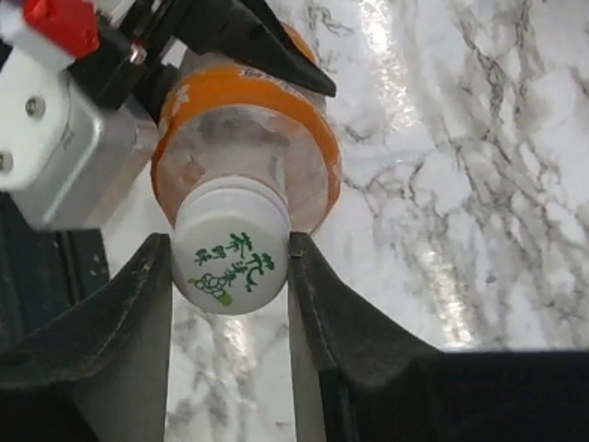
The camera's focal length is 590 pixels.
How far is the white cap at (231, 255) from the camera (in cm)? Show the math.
Real span ≈ 3.3 cm
Edges: (231, 176), (231, 313)
Span in the image = 313 - 176 = 137 px
Distance = focal length * real span / span in the image = 590 * 3.3 / 137 = 14.2 cm
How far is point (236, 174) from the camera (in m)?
0.14
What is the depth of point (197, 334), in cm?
44.1
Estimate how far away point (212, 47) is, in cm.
20.9
